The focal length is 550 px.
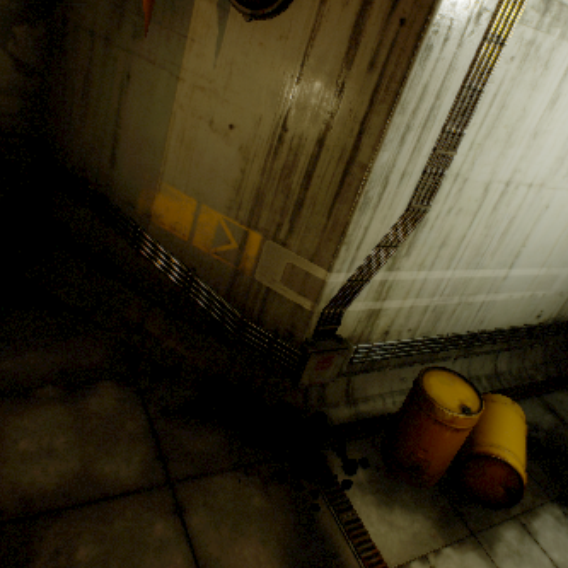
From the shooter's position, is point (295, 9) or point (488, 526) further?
point (488, 526)

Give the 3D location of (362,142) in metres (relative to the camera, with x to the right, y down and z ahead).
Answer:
(0.76, -1.36, 5.07)

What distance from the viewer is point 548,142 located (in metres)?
6.01

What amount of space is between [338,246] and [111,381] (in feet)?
10.1

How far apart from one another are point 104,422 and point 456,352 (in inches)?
192

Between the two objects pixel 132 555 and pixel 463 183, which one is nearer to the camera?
pixel 132 555

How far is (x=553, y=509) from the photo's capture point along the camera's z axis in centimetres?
678

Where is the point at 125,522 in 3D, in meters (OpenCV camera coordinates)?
(-1.41, 2.14, 5.20)

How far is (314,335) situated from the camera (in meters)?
6.25

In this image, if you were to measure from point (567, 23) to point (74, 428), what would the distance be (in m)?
6.41

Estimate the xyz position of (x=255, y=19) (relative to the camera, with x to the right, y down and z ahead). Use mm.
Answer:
(-267, -2537, 5084)

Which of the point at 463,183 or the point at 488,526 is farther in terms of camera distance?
the point at 488,526

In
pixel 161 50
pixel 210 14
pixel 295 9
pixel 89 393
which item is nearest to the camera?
pixel 295 9

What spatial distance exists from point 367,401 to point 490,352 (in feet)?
8.18

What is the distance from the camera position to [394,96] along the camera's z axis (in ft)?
15.6

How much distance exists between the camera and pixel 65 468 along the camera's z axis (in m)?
5.48

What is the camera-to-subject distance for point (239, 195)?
5.95 meters

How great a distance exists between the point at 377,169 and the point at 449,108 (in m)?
0.91

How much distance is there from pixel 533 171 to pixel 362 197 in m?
2.41

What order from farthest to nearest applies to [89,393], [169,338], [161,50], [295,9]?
[169,338]
[89,393]
[161,50]
[295,9]

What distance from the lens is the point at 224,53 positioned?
5406mm

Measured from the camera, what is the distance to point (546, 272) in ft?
25.5

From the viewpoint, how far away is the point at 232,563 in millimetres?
5162
